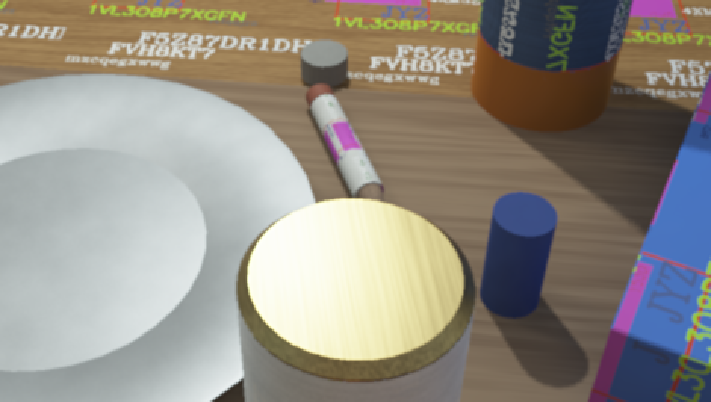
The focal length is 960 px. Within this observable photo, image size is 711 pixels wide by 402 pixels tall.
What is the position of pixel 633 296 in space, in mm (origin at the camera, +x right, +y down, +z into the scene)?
(103, 36, 368)

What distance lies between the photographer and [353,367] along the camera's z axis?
0.273 m

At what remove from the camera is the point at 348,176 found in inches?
18.76

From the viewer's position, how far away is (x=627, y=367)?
36.6 cm

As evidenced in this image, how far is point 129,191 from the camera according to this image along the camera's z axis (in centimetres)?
47.5

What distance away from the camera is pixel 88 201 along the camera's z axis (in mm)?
469

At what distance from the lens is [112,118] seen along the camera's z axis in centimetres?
50.7

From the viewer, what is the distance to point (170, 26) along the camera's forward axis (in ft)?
1.951

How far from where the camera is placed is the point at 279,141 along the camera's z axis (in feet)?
1.609

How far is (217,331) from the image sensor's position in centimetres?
40.3
